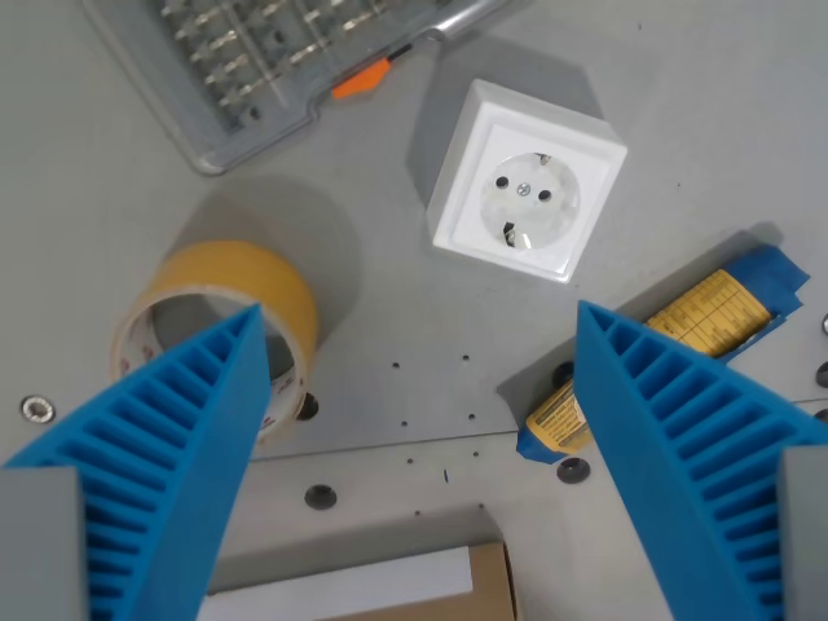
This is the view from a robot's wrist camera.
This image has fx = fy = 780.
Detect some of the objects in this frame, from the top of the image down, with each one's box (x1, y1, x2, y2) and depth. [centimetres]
screwdriver bit case: [84, 0, 508, 175]; 32.1 cm
white power socket: [427, 80, 627, 282]; 32.4 cm
yellow tape roll: [110, 241, 318, 439]; 33.8 cm
blue and yellow tube: [518, 245, 809, 463]; 35.7 cm
cardboard box: [198, 543, 519, 621]; 42.5 cm

